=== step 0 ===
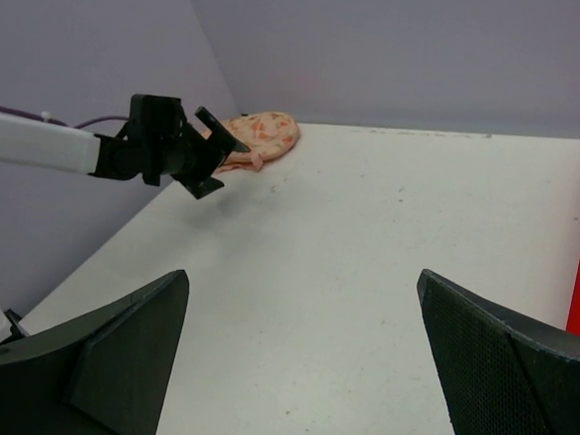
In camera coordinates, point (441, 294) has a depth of 119 mm.
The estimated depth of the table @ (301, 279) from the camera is 600 mm.
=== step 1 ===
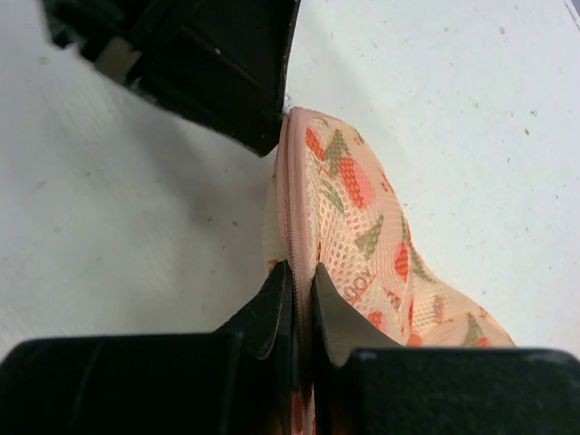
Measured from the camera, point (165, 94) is 124 mm away.
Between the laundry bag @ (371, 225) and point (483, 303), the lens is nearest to the laundry bag @ (371, 225).
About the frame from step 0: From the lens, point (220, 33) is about 963 mm away.
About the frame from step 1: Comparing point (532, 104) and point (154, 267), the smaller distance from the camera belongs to point (154, 267).
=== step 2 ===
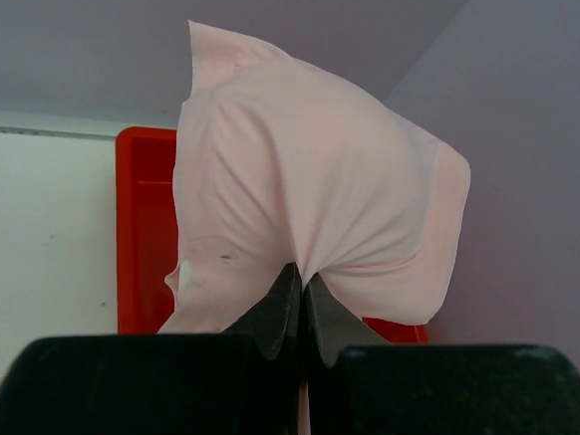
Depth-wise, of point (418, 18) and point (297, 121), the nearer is point (297, 121).
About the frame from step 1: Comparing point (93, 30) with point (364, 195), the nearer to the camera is point (93, 30).
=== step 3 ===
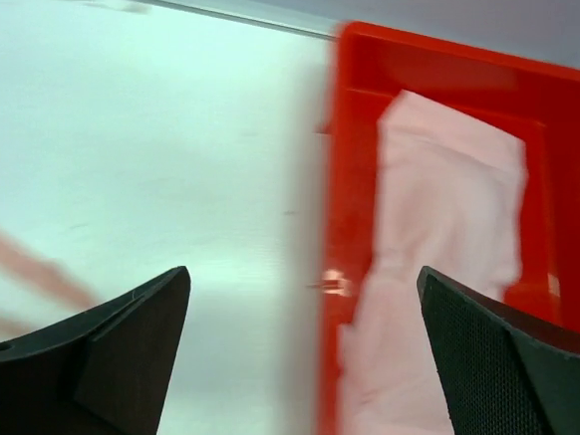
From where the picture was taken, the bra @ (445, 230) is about 350 mm away.
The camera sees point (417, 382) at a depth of 329 mm.
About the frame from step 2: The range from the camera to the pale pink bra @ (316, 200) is 135 mm.
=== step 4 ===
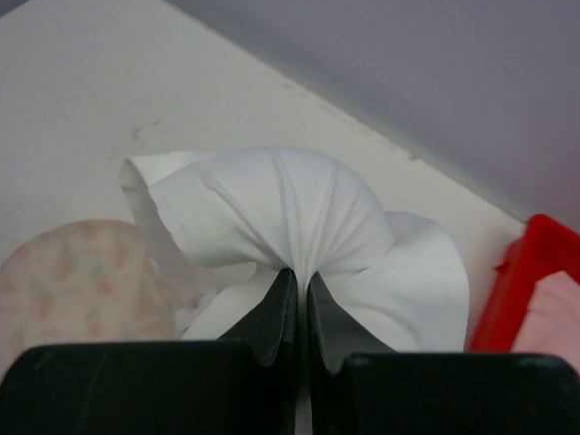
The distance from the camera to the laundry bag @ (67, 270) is 458 mm.
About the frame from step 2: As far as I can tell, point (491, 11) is 374 mm from the camera.
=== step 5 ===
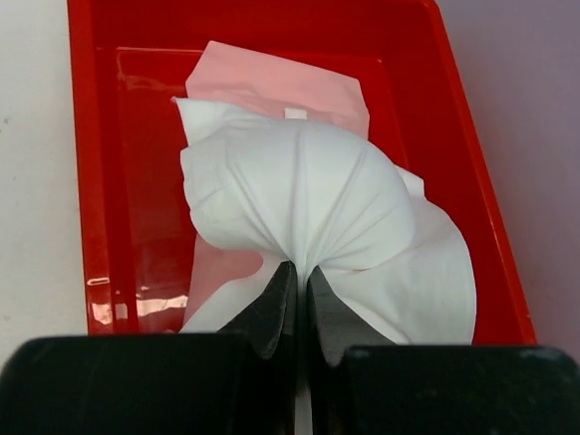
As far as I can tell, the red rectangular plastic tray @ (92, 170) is 219 mm from the camera.
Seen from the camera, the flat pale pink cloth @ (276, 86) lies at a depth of 341 mm.
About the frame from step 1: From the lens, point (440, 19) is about 346 mm away.
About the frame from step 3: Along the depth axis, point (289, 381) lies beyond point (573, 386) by 275 mm.
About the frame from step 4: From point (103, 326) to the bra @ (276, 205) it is 369 mm.
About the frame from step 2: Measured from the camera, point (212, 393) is 32 mm away.
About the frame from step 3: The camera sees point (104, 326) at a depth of 88 mm.
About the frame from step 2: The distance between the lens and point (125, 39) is 366 mm.
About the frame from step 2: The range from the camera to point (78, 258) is 388 mm.
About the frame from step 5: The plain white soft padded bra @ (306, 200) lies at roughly 141 mm from the camera.
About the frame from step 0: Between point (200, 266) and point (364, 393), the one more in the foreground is point (364, 393).
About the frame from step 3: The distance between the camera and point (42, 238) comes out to 315 mm.
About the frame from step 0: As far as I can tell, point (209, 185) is 734 mm from the camera.
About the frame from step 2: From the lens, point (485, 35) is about 381 mm away.
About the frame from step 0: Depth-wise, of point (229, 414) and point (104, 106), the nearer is point (229, 414).
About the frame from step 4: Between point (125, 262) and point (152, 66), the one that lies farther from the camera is point (152, 66).
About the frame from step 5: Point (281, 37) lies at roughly 345 mm from the camera.
